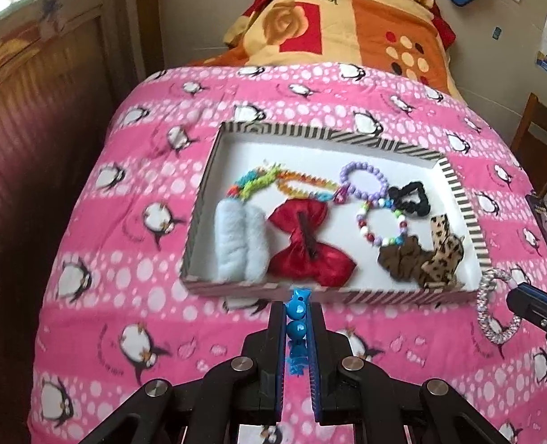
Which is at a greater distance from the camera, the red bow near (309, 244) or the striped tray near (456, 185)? The striped tray.
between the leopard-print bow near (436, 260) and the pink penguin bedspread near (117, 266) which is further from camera The pink penguin bedspread.
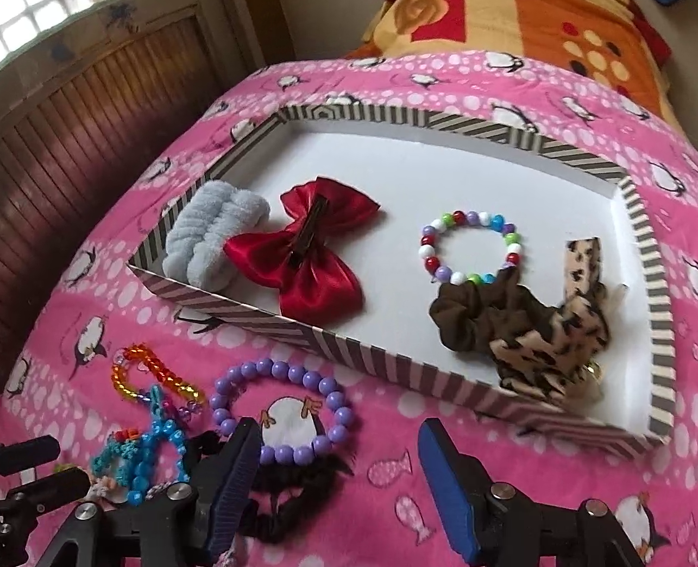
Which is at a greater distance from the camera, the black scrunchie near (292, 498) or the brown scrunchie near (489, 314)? The brown scrunchie.
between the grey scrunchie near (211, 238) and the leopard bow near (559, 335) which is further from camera The grey scrunchie.
